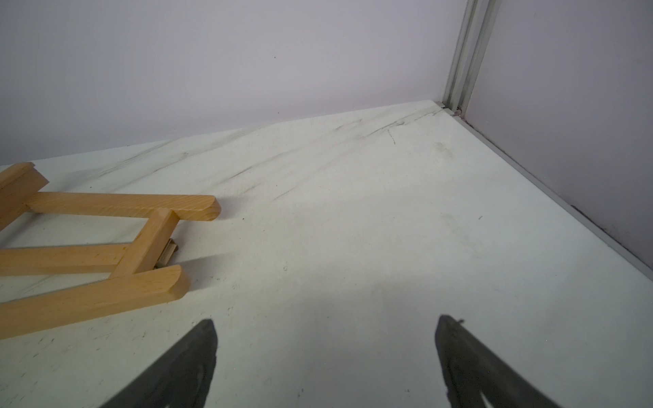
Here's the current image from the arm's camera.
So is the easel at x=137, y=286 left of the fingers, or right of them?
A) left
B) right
A) left

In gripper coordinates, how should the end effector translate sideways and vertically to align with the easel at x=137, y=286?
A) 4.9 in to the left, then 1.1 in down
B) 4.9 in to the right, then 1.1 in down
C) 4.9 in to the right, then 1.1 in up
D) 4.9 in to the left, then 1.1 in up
A) 4.9 in to the left, then 1.1 in down

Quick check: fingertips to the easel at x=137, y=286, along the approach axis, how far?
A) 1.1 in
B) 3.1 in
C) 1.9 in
C) 1.9 in

